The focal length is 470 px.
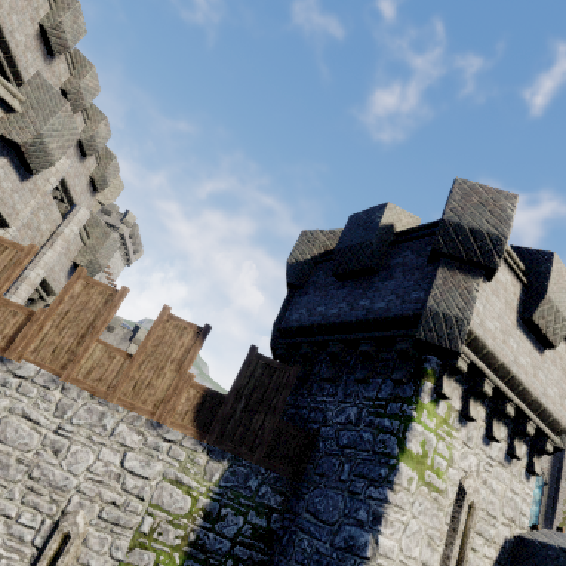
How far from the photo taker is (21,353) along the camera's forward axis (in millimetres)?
9581

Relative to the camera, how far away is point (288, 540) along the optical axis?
8.63 metres

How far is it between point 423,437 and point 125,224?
65.0 metres

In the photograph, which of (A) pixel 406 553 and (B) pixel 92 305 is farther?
(B) pixel 92 305

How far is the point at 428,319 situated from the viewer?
8632 millimetres

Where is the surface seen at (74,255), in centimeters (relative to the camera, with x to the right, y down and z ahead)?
(-783, -99, 1933)

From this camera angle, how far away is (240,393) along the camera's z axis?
992cm

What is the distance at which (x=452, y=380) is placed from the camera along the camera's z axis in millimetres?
8700

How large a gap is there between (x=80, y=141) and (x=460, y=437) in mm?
22024

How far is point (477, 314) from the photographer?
8.86 meters

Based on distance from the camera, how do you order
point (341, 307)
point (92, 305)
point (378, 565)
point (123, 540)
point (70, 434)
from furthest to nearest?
point (341, 307) > point (92, 305) > point (70, 434) > point (123, 540) > point (378, 565)

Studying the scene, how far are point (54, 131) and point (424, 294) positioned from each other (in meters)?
10.8

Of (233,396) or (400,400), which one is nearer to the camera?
(400,400)

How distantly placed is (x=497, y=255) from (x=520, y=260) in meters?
2.47

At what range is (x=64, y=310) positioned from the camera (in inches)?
397

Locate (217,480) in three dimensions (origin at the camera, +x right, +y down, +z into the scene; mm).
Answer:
(-1224, 3836, 9178)

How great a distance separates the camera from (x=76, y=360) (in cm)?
967

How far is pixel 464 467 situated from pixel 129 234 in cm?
6688

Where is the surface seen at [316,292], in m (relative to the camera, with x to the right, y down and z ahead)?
(0.93, 0.27, 12.29)

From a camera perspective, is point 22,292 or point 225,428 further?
point 22,292

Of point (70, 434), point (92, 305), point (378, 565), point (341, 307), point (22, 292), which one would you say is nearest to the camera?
point (378, 565)

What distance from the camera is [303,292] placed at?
12817 mm

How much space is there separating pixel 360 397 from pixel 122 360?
4843mm
